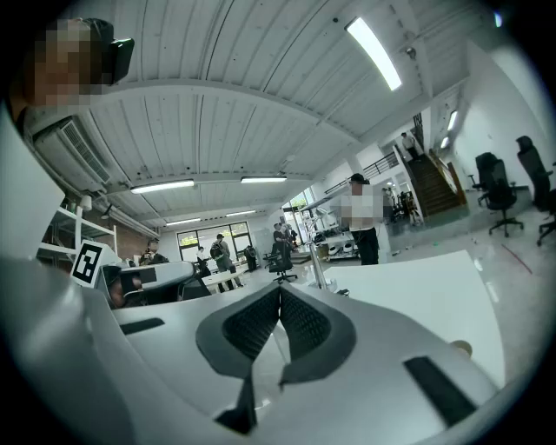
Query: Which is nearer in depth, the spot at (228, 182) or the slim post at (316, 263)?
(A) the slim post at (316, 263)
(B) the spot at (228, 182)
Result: A
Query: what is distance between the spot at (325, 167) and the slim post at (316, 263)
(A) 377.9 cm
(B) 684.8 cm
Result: A
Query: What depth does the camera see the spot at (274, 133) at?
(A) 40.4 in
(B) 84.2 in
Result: B
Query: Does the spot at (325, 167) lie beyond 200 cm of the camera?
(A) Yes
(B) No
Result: A
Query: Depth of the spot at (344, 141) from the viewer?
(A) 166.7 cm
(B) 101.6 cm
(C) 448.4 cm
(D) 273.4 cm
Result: D
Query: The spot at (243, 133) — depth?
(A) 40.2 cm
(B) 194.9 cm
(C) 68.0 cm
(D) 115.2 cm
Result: B
